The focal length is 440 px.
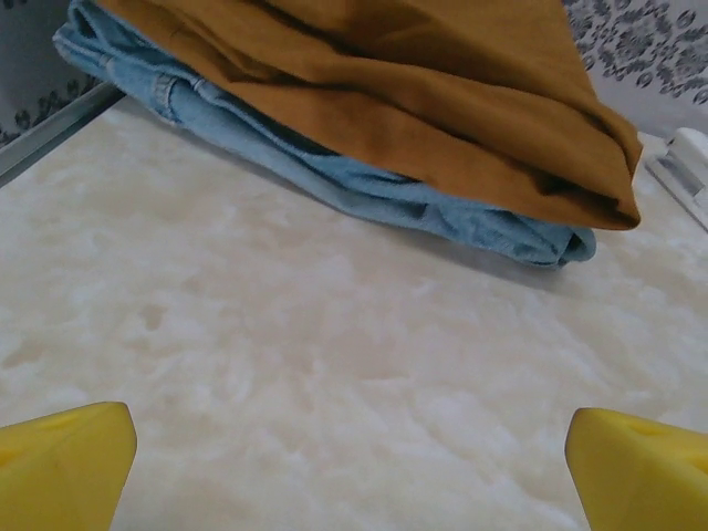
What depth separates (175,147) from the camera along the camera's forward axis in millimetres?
276

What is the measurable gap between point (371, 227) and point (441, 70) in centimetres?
9.5

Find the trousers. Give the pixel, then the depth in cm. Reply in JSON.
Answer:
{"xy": [419, 77], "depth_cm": 21.3}

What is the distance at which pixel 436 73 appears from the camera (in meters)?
0.21

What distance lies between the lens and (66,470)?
7.4cm

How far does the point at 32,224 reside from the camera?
213mm

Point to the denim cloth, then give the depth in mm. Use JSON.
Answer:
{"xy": [364, 188], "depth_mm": 262}

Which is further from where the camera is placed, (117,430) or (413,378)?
(413,378)

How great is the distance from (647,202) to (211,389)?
361mm

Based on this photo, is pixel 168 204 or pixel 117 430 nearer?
pixel 117 430

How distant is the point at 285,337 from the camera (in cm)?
19.8

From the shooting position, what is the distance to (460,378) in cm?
20.1

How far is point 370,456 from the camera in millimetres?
169

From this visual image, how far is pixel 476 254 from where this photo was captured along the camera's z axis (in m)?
0.26

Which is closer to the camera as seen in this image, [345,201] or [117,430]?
[117,430]

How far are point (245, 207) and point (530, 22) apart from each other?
27.5cm

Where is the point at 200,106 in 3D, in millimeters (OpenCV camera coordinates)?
(-87, -97, 259)

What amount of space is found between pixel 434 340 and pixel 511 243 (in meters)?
0.09

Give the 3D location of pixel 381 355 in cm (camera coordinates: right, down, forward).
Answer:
(1.6, 4.0, 20.1)
